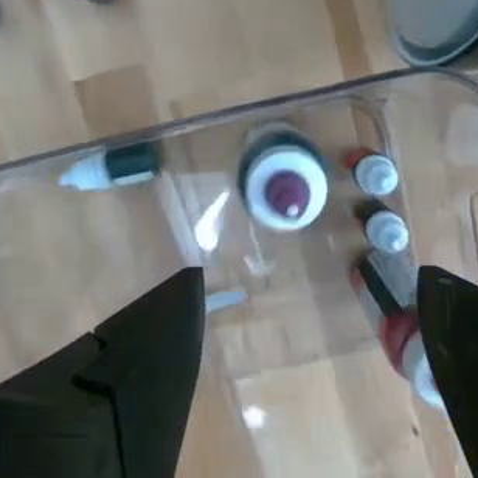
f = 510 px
Operator: If one sentence says the white cap seen at (376, 174) is not left of centre and another says the white cap seen at (376, 174) is not right of centre, which sentence is wrong, the second or the first?
Robot: the second
Operator: If air were blown at the white cap seen at (376, 174) from the photo's middle outward, which way would the white cap seen at (376, 174) be pushed, right or left?
Robot: right
